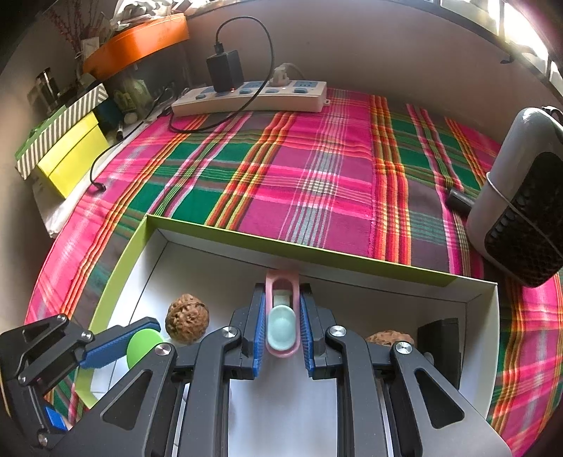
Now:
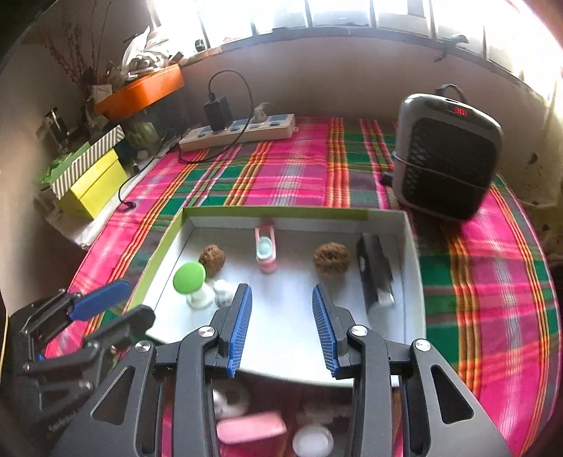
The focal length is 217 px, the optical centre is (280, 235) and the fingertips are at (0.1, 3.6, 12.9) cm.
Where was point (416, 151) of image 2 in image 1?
[528, 194]
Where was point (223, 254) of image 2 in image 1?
[205, 316]
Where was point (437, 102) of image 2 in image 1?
out of view
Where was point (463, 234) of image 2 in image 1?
[523, 299]
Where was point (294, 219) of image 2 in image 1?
[333, 269]
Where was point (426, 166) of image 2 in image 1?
[533, 218]
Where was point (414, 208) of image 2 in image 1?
[487, 259]
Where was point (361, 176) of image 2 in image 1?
[422, 190]
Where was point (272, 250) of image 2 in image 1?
[296, 332]
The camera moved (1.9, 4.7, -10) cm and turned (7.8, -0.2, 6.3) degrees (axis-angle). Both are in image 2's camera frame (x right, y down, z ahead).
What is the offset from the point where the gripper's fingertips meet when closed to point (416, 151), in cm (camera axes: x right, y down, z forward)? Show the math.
Match in image 1: (528, 194)
Lens distortion: too large to triangulate
Depth by eye ≈ 16.6 cm
Right of the camera ≈ 13.1 cm
Down from the camera ≈ -8.1 cm
From the fingertips = (right, down, depth) − fingertips = (13.1, -8.1, 16.6) − (0.1, 3.6, 12.9) = (13.0, -11.7, 3.7) cm
Between the fingers? no
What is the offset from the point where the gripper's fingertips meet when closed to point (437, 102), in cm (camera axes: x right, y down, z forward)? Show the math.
Match in image 1: out of view, so can't triangulate
Depth by eye ≈ 12.8 cm
Right of the camera ≈ 14.2 cm
Down from the camera ≈ -12.1 cm
From the fingertips = (right, down, depth) − fingertips = (14.2, -12.1, 12.8) − (0.1, 3.6, 12.9) = (14.1, -15.7, -0.1) cm
Between the fingers? no
